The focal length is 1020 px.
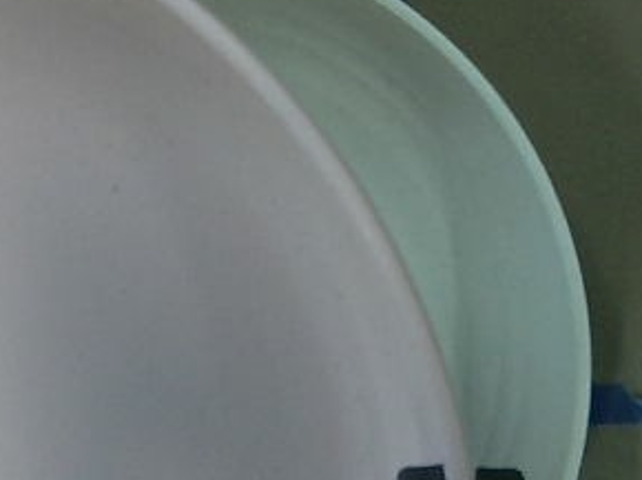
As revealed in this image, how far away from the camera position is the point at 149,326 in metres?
0.190

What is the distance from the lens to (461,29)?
22.8 centimetres

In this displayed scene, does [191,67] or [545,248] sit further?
[545,248]

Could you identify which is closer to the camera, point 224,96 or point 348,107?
point 224,96

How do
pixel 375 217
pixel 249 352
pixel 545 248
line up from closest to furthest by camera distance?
pixel 375 217, pixel 249 352, pixel 545 248

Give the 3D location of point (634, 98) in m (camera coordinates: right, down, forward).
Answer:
(0.070, -0.032, 0.225)

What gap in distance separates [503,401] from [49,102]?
0.386 feet

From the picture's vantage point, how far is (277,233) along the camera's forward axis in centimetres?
17.0

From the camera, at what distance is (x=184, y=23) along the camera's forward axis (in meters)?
0.158

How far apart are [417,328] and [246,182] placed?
0.038m

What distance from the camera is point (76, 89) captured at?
0.586ft

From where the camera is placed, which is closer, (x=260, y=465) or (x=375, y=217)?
(x=375, y=217)

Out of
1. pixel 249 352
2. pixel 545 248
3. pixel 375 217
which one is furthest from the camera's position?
pixel 545 248

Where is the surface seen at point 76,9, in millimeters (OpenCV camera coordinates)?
(-40, -38, 169)

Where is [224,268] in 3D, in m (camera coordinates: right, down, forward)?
(-0.017, 0.005, 0.179)

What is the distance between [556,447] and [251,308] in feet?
0.293

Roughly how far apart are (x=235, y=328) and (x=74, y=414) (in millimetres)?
40

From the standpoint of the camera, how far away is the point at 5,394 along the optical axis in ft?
0.665

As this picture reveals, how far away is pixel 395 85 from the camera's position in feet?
0.740

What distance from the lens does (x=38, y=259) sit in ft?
0.635

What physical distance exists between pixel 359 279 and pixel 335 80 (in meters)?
0.077

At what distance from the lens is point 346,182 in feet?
0.504
